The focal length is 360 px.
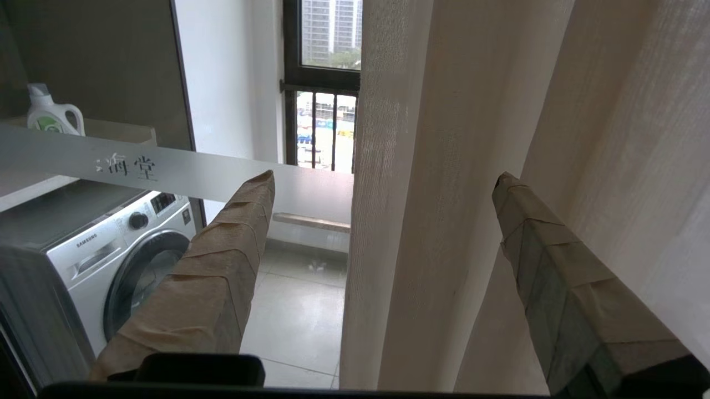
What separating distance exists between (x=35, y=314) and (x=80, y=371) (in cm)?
26.0

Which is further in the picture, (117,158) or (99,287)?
(99,287)

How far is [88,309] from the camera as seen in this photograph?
109.5 centimetres

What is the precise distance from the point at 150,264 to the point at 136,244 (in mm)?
106

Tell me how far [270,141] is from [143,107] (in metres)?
0.738

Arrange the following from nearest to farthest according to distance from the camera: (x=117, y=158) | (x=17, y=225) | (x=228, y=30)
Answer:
(x=117, y=158)
(x=17, y=225)
(x=228, y=30)

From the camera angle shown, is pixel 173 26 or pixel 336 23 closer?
pixel 173 26

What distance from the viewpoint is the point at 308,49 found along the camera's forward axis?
195.7 centimetres

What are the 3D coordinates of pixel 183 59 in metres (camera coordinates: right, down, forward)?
(-0.675, -0.568, 1.390)

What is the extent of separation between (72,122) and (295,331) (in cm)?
128.0

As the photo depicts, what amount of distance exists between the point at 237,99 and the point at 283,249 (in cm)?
97.4

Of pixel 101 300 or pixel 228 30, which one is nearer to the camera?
pixel 101 300

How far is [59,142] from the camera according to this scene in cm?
55.6

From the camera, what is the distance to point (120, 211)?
118.7cm

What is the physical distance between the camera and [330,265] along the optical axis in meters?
2.208

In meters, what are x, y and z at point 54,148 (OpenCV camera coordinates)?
(-0.476, -0.090, 0.562)

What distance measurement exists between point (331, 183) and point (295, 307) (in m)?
1.595

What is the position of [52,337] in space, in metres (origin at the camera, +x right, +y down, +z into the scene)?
(-0.865, 0.372, 1.021)

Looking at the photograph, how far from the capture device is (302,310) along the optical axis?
190.3 cm

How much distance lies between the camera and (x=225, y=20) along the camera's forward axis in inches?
63.36

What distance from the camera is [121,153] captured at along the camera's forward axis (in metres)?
0.534

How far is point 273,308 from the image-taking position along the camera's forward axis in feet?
6.246

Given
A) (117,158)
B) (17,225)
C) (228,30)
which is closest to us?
(117,158)
